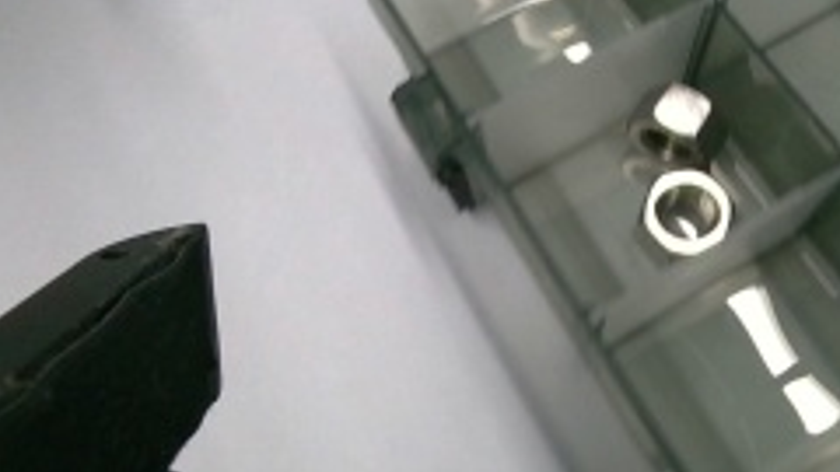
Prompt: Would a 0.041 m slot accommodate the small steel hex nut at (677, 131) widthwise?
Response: yes

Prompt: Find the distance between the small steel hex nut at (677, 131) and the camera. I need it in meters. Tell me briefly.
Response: Somewhere near 0.180 m.

